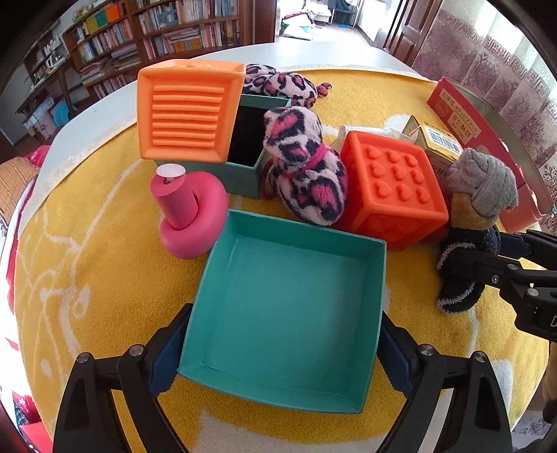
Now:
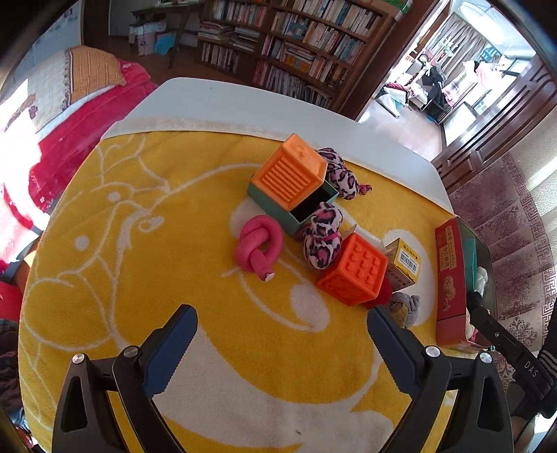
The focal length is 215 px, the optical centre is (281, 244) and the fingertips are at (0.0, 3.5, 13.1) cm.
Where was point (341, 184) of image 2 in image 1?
[287, 91]
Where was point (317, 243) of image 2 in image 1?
[301, 180]
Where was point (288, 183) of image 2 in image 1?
[192, 118]
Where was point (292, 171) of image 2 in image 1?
[187, 94]
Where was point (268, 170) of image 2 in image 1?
[151, 120]
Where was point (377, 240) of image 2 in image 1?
[386, 131]
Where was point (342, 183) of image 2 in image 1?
[287, 88]
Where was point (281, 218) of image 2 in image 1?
[221, 178]
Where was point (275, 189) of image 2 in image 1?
[180, 142]
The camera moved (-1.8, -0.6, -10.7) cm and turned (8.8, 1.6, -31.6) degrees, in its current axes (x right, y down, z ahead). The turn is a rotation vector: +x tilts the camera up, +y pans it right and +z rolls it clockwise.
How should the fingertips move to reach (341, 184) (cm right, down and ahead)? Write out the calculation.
In image 1: (287, 91)
Lens distortion: too large to triangulate
Estimated depth ≈ 27.3 cm
Right of the camera ≈ 8.0 cm
Down from the camera ≈ -8.1 cm
Offset = (right, down, depth) − fingertips = (8.0, -8.1, 27.3) − (0.0, 3.5, 13.1) = (8.0, -11.6, 14.2) cm
Is that point where the fingertips would close? no
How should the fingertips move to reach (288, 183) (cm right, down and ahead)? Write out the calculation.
In image 1: (192, 118)
Lens distortion: too large to triangulate
Estimated depth ≈ 20.3 cm
Right of the camera ≈ 0.6 cm
Down from the camera ≈ -6.0 cm
Offset = (right, down, depth) − fingertips = (0.6, -6.0, 20.3) − (0.0, 3.5, 13.1) = (0.6, -9.5, 7.2) cm
Is that point where the fingertips would close? no
